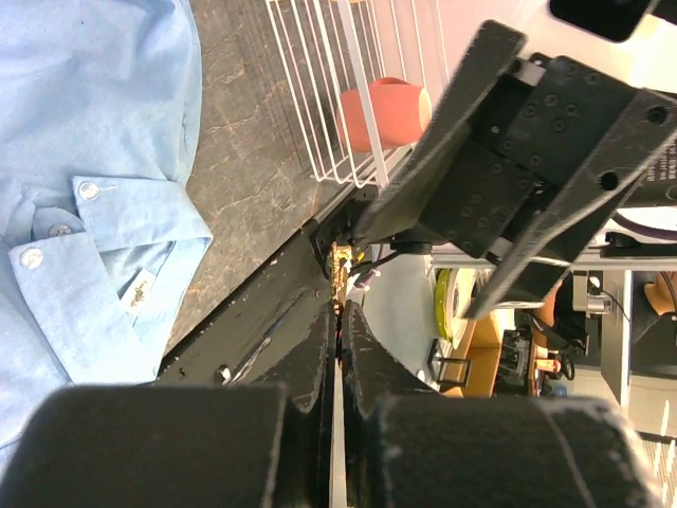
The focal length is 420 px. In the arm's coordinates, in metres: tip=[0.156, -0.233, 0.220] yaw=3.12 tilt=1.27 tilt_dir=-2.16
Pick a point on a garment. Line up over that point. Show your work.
Garment: pixel (102, 224)
Spot straight below the gripper: (65, 296)
Gap right in the image: about 0.022 m
Gap up in the image: about 0.046 m
Image right, in the arm's axes = (cos(yaw), sin(yaw)) = (cos(3.12), sin(3.12)) = (-1.000, 0.022)
Image up, in the arm's axes = (-sin(yaw), cos(yaw)) = (-0.022, -1.000)
Move = gap right * image right + gap up * image up = 0.022 * (-1.000, 0.022) + 0.046 * (-0.022, -1.000) = (-0.023, -0.046) m
Goal = tip + move = (0.156, -0.233) + (-0.023, -0.046) = (0.133, -0.279) m
Length of the move = sqrt((-0.023)^2 + (-0.046)^2) = 0.051 m
Lined up already (within 0.02 m)? 0.051 >= 0.02, so no
